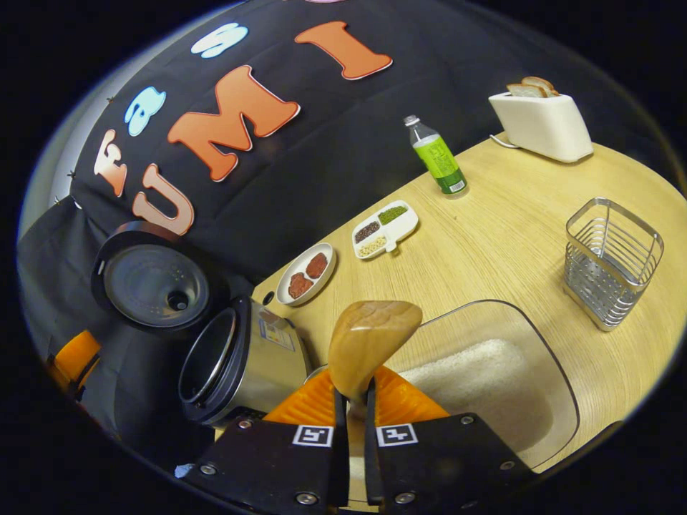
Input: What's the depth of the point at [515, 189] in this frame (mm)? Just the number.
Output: 328
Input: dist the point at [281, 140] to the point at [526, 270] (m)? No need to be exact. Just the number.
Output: 0.65
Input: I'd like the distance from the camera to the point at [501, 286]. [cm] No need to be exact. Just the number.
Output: 24
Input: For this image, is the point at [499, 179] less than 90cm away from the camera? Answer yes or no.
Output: yes
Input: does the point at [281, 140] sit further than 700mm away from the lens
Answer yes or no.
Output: no
